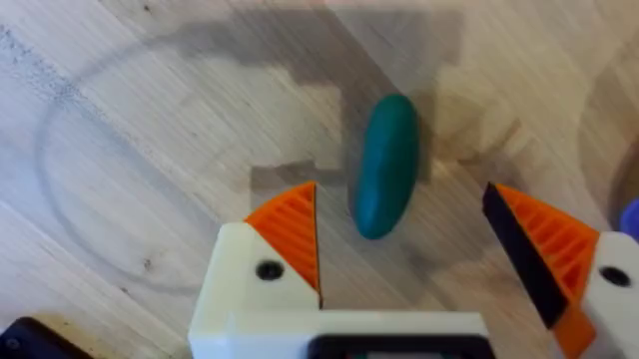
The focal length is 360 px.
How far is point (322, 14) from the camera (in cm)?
20.9
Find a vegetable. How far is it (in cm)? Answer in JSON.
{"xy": [388, 165], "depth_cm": 20.5}
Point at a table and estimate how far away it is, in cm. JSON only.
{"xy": [151, 150], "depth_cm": 22.5}
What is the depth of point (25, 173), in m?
0.225
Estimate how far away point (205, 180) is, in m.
0.232
